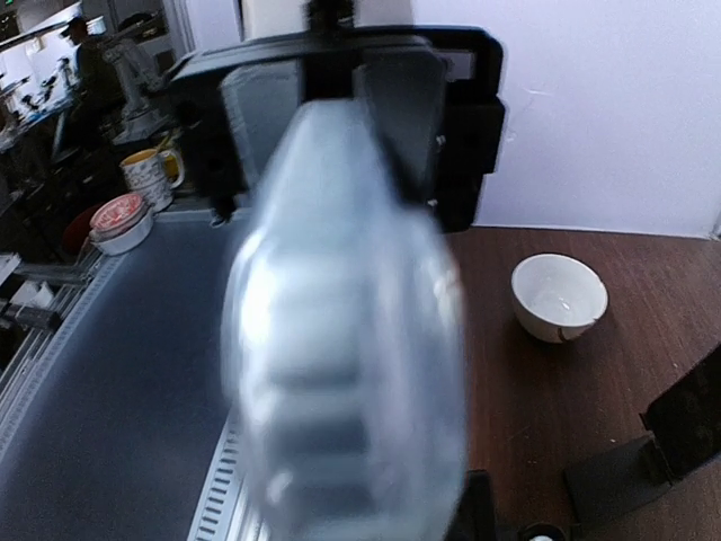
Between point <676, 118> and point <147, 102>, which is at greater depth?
point <147, 102>

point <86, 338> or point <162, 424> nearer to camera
point <162, 424>

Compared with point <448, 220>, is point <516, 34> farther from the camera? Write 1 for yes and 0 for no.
1

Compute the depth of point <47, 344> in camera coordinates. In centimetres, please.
46.7

